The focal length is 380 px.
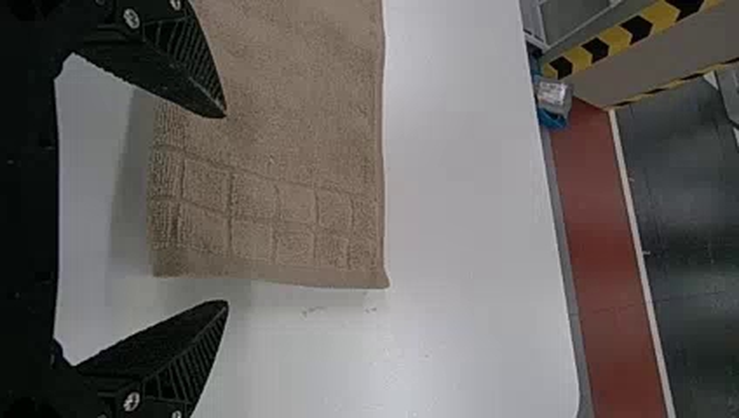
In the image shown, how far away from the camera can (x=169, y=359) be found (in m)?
0.134

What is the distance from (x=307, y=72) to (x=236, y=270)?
158 millimetres

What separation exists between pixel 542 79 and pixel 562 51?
242 millimetres

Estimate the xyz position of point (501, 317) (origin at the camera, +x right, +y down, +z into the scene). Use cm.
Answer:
(12.4, 10.9, 37.1)

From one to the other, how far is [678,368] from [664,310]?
0.366m

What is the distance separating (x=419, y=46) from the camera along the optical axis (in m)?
0.383

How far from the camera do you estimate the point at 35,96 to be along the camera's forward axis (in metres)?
0.095

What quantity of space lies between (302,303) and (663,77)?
2.788m

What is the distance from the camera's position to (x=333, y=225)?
0.285m

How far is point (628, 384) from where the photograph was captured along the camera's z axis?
6.813 feet

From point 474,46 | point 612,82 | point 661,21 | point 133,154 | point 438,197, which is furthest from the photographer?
point 612,82

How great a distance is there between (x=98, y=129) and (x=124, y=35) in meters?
0.115

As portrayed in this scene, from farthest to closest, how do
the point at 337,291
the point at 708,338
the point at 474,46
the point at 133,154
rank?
the point at 708,338
the point at 474,46
the point at 337,291
the point at 133,154

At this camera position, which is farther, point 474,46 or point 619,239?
point 619,239

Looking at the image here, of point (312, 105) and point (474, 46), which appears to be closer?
point (312, 105)

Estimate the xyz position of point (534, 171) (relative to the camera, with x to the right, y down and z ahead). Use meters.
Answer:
(0.193, -0.044, 0.458)

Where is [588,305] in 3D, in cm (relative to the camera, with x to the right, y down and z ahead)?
(114.8, 53.0, 202.5)

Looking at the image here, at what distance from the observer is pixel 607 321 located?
2.108 m

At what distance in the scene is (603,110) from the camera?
270.5cm

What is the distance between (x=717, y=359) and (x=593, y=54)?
2.585 m

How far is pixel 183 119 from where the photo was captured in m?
0.235

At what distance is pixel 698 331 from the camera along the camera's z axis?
2.815m

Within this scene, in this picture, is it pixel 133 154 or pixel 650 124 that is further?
pixel 650 124
